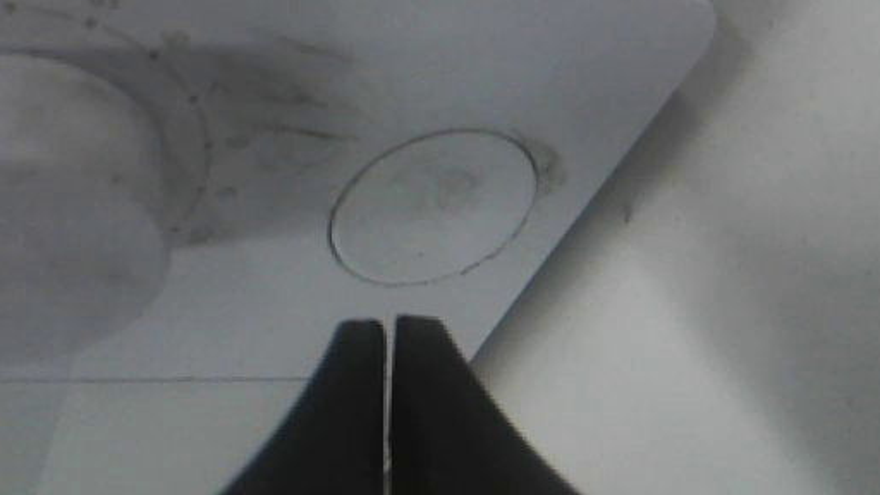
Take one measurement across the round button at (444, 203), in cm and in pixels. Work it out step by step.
Real size ≈ 3.6 cm
Opposite edges: (333, 248), (537, 166)
Size in the image = sqrt((537 - 333)^2 + (248 - 166)^2) = 220 px
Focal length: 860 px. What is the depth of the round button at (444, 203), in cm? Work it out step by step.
Depth = focal length * real size / size in the image = 860 * 3.6 / 220 = 14.1 cm
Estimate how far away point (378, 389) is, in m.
0.096
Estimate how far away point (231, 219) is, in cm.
12.7
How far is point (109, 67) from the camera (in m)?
0.103
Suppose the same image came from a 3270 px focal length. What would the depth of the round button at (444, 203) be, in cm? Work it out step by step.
Depth = focal length * real size / size in the image = 3270 * 3.6 / 220 = 53.5 cm
